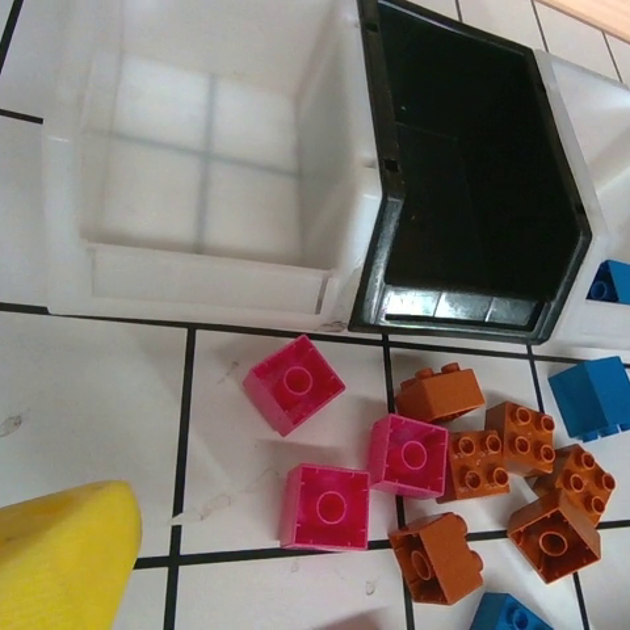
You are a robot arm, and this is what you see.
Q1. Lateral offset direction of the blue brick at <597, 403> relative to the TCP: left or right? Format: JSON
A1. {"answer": "right"}

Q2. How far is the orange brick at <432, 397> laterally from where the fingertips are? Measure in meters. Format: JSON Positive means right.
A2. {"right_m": 0.019}

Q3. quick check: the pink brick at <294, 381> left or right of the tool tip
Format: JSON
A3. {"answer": "left"}

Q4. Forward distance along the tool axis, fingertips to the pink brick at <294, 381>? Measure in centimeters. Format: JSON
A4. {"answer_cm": 12.5}

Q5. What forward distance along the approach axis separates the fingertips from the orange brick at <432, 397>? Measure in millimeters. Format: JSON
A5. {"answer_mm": 134}

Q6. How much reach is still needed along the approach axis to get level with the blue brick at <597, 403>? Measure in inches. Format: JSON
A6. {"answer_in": 6.8}

